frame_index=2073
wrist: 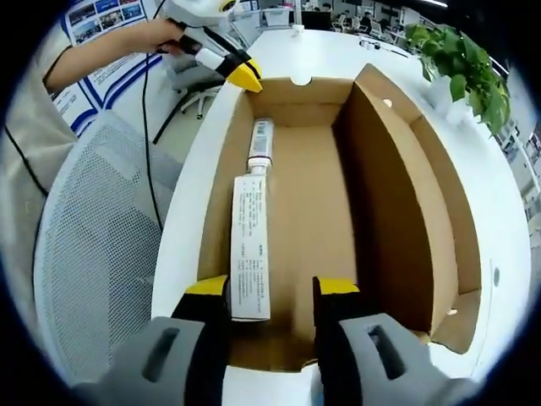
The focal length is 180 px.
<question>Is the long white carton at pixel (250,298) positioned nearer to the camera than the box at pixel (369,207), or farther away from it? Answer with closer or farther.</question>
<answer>closer</answer>
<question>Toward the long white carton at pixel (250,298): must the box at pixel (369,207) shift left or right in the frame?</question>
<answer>left</answer>
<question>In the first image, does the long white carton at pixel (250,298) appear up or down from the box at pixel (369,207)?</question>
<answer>down</answer>
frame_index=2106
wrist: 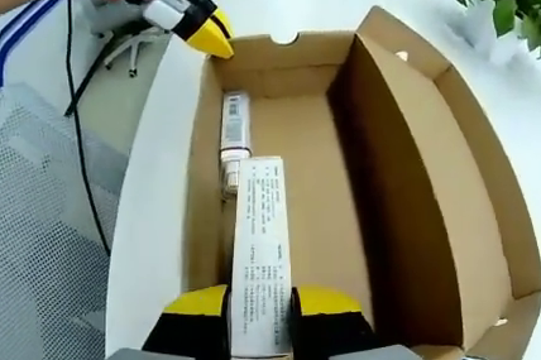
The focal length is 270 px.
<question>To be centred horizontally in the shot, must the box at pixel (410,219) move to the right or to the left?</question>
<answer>left</answer>
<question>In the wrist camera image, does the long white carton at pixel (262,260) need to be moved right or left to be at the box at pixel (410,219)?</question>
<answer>right</answer>
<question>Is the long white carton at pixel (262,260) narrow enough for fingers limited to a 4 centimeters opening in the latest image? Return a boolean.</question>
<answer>true</answer>
